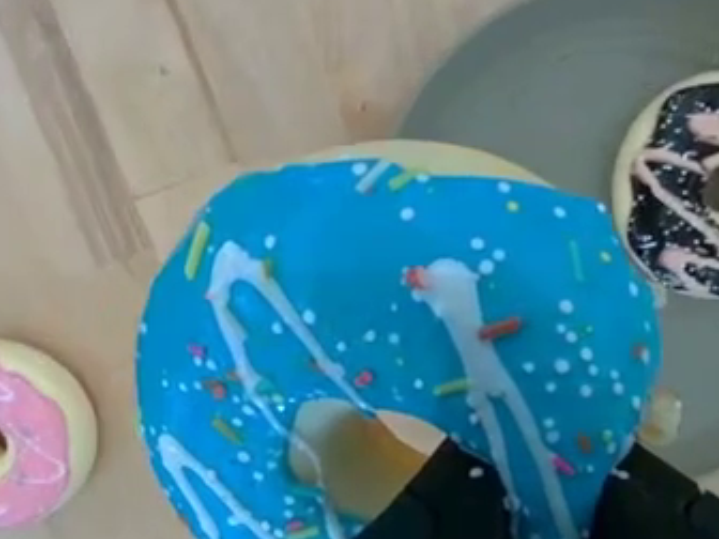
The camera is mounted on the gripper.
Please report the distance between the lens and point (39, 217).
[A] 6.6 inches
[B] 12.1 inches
B

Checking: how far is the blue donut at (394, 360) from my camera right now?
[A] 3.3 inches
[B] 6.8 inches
A

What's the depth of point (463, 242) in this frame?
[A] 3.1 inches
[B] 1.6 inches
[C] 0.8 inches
A

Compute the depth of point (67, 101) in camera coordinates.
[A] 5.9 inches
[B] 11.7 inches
B

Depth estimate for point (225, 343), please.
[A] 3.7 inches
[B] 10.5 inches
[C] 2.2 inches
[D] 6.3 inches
A

